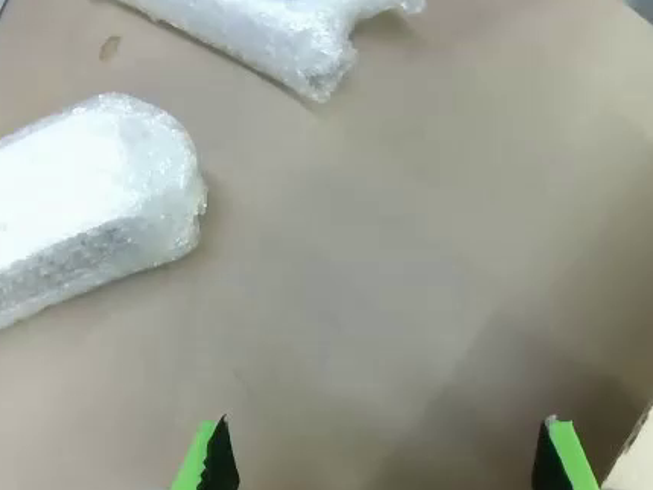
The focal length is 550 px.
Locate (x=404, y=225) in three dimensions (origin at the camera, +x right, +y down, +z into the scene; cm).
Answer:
(3.7, -0.9, 26.4)

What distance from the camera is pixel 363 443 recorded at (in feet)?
0.79

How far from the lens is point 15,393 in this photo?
23.7cm

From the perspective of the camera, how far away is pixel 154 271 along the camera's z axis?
254mm

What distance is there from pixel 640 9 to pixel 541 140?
4.772 ft

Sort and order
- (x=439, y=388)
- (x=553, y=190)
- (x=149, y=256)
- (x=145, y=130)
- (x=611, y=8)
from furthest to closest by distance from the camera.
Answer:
(x=611, y=8), (x=553, y=190), (x=439, y=388), (x=149, y=256), (x=145, y=130)

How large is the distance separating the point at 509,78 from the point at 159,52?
19.2cm

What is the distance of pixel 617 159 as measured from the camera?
0.919 feet

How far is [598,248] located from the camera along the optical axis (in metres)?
0.27

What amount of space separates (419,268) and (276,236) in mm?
69

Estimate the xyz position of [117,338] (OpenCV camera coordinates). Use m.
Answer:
(-0.099, 0.043, 0.246)

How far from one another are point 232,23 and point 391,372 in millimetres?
179

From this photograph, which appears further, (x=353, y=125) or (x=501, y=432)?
(x=353, y=125)

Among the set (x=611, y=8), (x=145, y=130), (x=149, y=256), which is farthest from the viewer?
(x=611, y=8)

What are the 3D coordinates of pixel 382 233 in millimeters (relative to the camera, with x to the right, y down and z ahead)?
(27, -6, 263)

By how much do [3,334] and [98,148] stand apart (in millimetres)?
126

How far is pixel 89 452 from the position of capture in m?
0.23

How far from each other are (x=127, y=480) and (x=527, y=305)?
21.1 cm

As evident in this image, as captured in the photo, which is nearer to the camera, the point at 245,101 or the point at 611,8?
the point at 245,101

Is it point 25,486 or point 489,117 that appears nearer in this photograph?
point 25,486

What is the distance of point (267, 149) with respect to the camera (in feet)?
0.88

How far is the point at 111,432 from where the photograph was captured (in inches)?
9.29

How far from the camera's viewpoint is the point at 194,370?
245 millimetres
